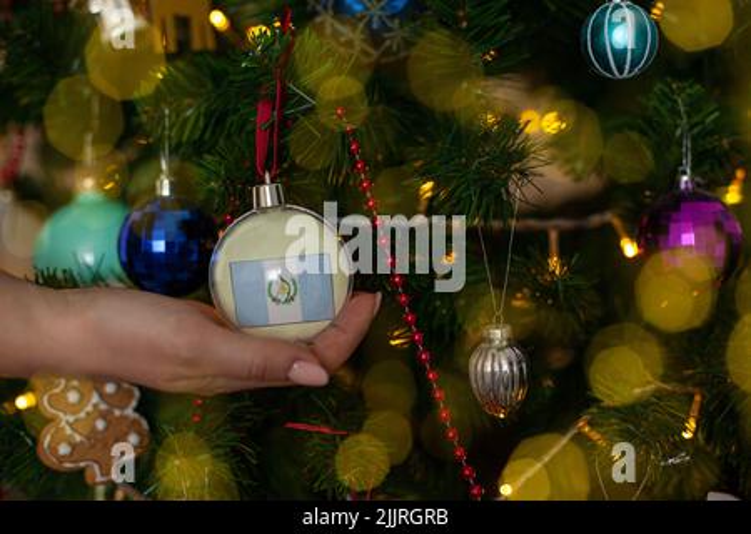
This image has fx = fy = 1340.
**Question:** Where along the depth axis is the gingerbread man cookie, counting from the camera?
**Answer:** about 86.0 cm

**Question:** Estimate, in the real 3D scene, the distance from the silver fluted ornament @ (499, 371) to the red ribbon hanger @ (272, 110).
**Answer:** about 20.0 cm

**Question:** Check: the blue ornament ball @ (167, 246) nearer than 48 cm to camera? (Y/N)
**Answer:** N

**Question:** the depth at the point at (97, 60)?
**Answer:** about 91.4 cm

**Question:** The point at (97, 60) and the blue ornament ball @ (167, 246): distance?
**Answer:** about 18.1 cm

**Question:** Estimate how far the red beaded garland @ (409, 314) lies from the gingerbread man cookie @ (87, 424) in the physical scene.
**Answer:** about 22.4 cm

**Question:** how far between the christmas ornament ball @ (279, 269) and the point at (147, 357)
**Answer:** about 9.4 cm

